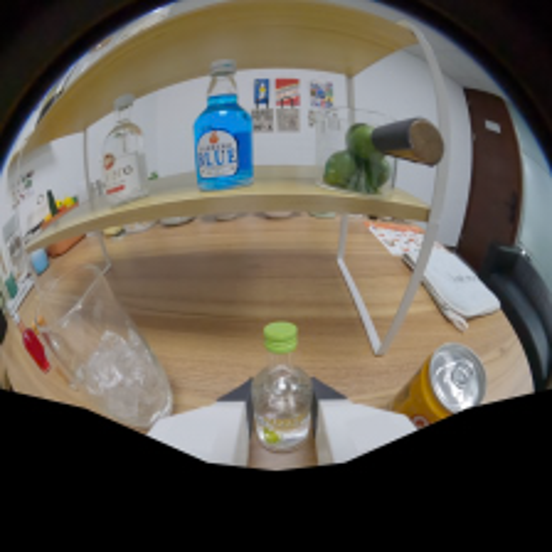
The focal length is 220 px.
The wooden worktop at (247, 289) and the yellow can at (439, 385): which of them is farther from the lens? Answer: The wooden worktop.
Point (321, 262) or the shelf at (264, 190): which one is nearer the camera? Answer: The shelf at (264, 190).
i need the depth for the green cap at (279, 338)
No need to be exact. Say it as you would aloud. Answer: Ten centimetres.
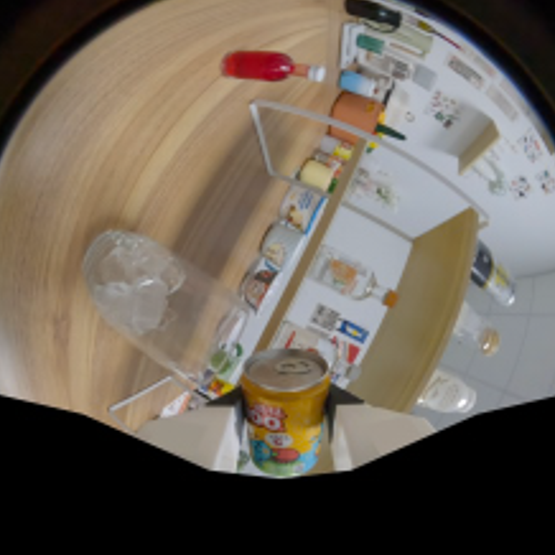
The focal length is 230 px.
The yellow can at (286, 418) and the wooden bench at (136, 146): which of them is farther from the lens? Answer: The wooden bench.
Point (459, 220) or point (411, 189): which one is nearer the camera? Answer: Point (459, 220).
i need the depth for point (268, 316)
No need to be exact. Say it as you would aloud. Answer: Two hundred one centimetres.
